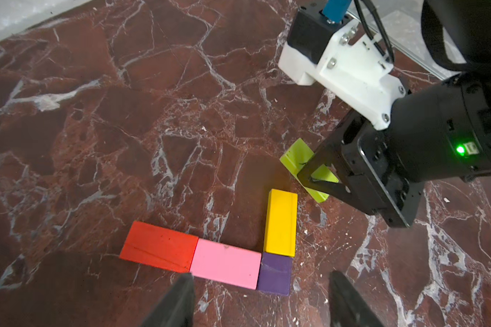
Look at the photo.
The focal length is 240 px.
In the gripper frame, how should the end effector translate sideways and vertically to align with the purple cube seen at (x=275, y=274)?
You'd move 1.3 centimeters right and 10.9 centimeters down.

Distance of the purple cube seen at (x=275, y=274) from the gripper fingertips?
My estimate: 14.0 centimeters.

